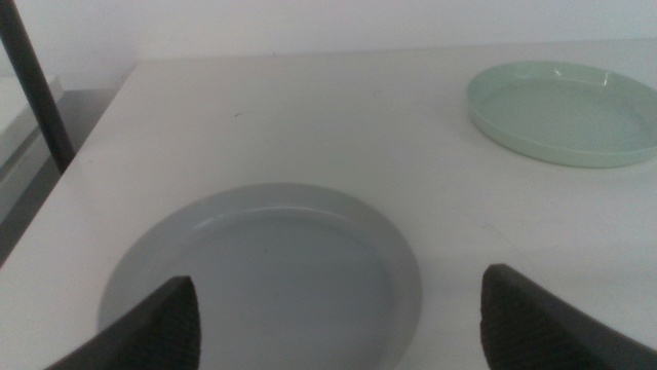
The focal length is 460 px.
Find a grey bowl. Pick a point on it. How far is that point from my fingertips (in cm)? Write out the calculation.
Where the fingertips would meet: at (343, 306), depth ≈ 11.9 cm
Grey bowl: at (268, 272), depth ≈ 30.2 cm
Ahead = object depth − fingertip depth = 30.2 − 11.9 = 18.3 cm
Right of the fingertips ≈ -4.3 cm
Down from the fingertips ≈ 2.6 cm
Straight-line distance = √(ahead² + right² + down²) = √(18.3² + (-4.3)² + 2.6²) = 19.0 cm
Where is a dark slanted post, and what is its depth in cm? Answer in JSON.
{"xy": [37, 87], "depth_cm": 39.6}
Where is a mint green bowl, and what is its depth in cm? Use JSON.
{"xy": [565, 111], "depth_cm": 47.6}
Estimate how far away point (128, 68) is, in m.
0.61
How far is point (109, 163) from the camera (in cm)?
41.2
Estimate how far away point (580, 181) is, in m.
0.38
